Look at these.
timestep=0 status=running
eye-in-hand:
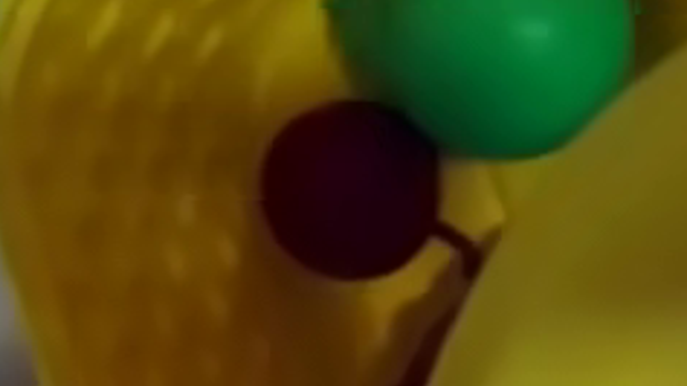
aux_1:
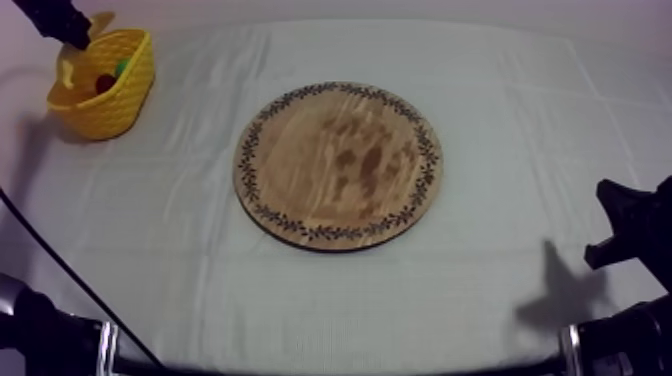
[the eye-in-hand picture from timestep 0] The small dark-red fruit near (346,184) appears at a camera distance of 11.8 inches.
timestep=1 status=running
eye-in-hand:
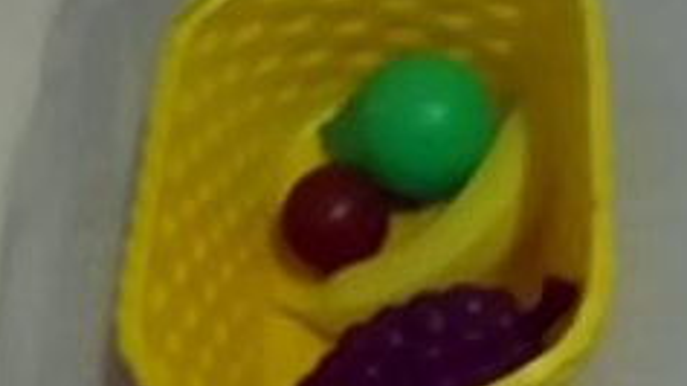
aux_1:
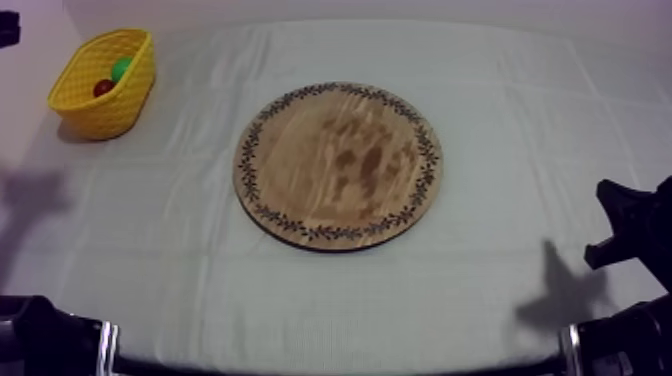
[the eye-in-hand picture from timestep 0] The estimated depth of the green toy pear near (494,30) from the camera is 10.8 inches.
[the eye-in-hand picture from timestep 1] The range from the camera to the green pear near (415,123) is 19.8 inches.
